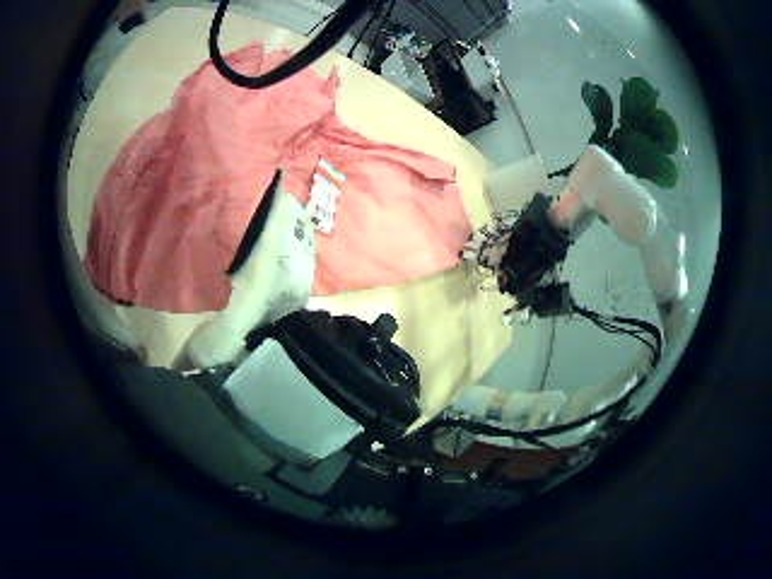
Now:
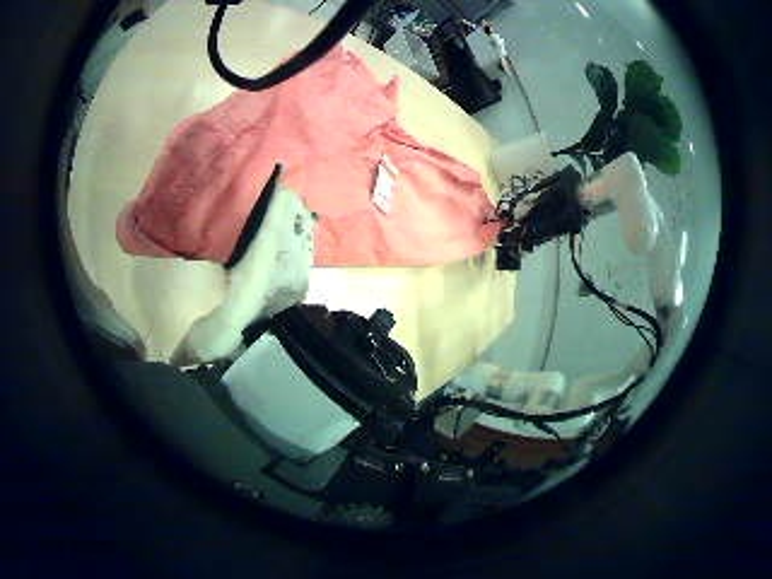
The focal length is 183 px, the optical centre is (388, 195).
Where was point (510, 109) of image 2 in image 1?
[505, 130]
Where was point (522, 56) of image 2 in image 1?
[517, 76]
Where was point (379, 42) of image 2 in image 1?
[376, 63]
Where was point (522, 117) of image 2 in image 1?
[517, 138]
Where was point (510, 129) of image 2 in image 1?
[506, 150]
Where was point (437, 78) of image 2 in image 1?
[432, 100]
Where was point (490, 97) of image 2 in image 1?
[485, 118]
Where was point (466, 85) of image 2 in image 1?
[460, 107]
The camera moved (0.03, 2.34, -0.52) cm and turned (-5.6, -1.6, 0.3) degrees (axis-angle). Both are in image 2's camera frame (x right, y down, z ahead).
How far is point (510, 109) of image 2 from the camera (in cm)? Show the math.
Same point in image 1: (505, 130)
Lens distortion: too large to triangulate
Estimated depth ≈ 111.4 cm
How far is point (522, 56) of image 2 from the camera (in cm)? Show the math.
Same point in image 1: (517, 76)
Lens distortion: too large to triangulate
Estimated depth ≈ 98.3 cm
